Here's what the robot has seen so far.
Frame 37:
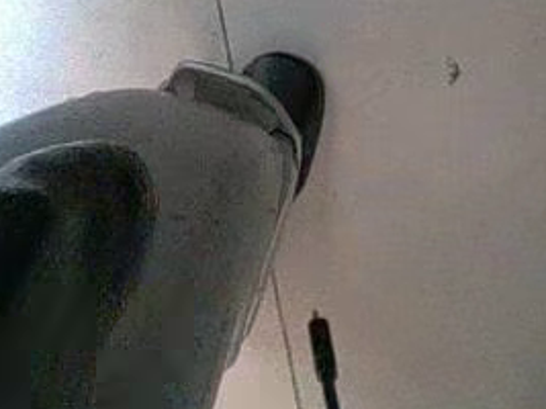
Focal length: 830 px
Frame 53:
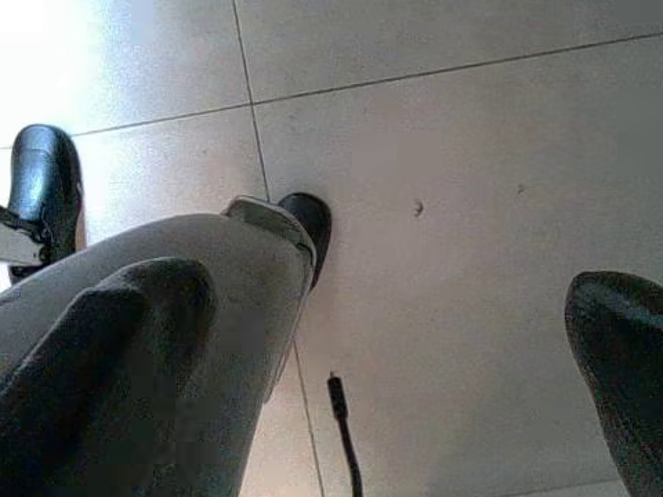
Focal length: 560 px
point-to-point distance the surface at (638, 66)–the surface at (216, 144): 44.2 cm
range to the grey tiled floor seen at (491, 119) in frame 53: 56.7 cm
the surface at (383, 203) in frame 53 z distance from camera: 58.8 cm
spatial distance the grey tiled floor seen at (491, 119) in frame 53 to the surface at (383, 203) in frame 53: 14.1 cm
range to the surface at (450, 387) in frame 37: 63.4 cm
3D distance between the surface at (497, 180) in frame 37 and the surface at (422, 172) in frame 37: 5.5 cm
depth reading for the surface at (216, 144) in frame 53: 58.6 cm
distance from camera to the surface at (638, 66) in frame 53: 55.5 cm
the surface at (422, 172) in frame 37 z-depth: 59.6 cm
